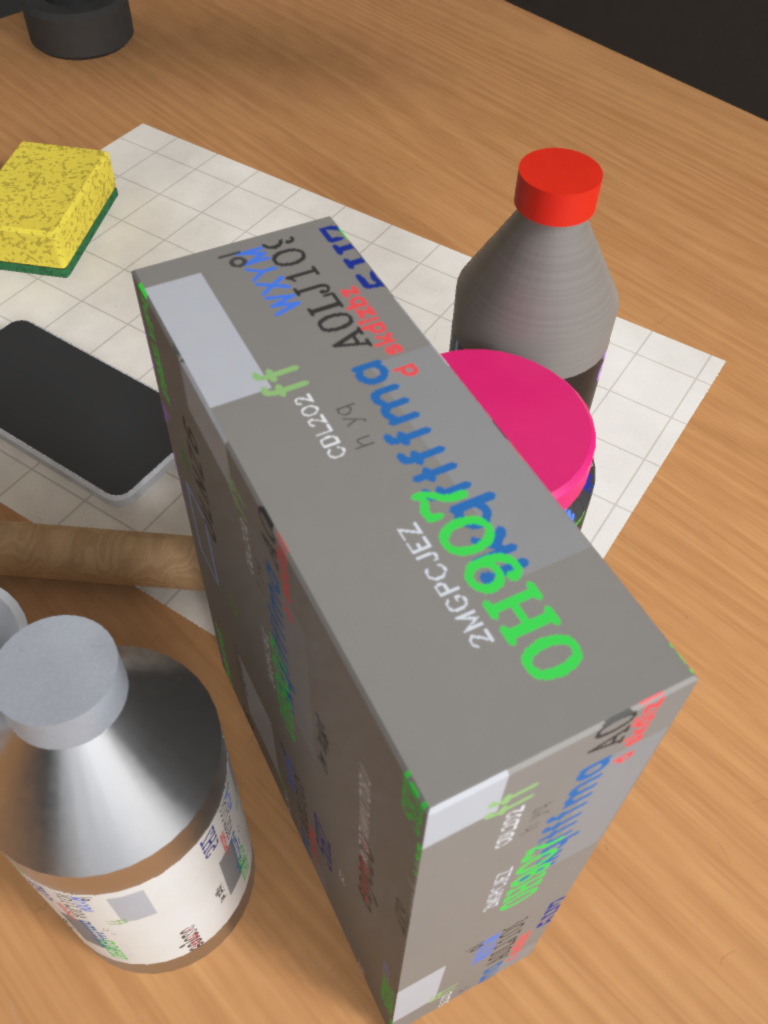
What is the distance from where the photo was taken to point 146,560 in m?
0.408

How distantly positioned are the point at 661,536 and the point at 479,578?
29.6cm

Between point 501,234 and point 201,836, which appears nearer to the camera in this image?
point 201,836

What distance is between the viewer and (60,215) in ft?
1.799

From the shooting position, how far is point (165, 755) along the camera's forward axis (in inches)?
9.59

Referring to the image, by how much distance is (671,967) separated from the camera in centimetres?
33.2

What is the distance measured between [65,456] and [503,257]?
0.245m

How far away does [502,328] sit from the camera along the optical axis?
0.352m

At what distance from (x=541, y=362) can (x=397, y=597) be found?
203 mm

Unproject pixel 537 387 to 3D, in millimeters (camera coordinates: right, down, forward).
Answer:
(56, -45, 338)

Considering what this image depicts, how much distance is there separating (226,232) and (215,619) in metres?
0.327

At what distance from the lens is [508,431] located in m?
0.324

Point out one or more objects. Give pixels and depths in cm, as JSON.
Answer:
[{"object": "box", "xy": [398, 610], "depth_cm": 17.6}, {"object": "bottle", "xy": [120, 795], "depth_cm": 23.6}]

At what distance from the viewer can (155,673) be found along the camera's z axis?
257 mm

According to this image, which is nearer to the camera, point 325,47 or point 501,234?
point 501,234

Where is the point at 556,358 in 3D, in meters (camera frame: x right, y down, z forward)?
(0.066, -0.059, 0.356)

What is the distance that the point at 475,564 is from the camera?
0.183 meters

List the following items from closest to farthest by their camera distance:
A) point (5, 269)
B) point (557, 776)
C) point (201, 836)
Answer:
1. point (557, 776)
2. point (201, 836)
3. point (5, 269)
